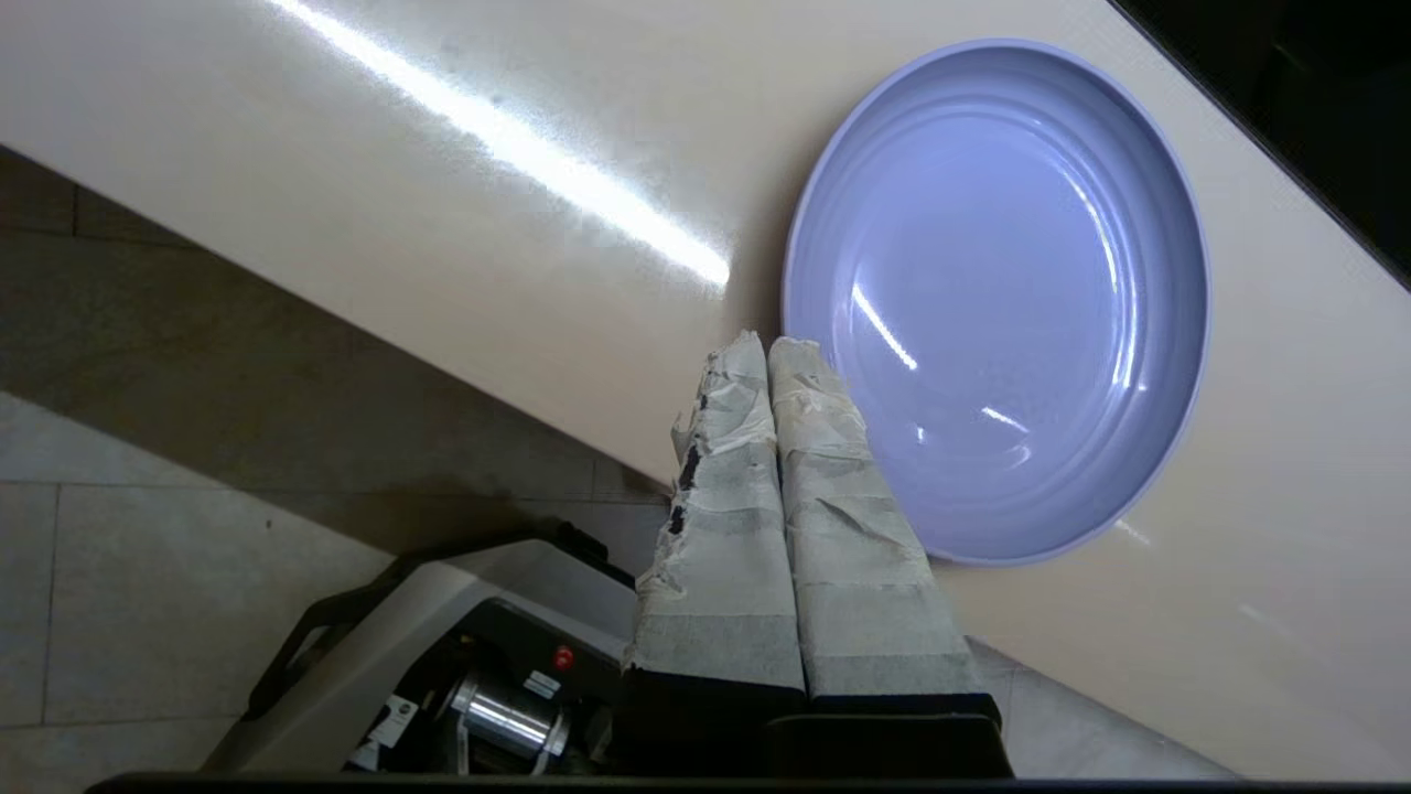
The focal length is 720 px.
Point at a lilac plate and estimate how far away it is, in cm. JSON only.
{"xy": [997, 285], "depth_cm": 29.6}
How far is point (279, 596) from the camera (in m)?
1.031
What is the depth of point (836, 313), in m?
0.267
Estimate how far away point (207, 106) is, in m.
0.204
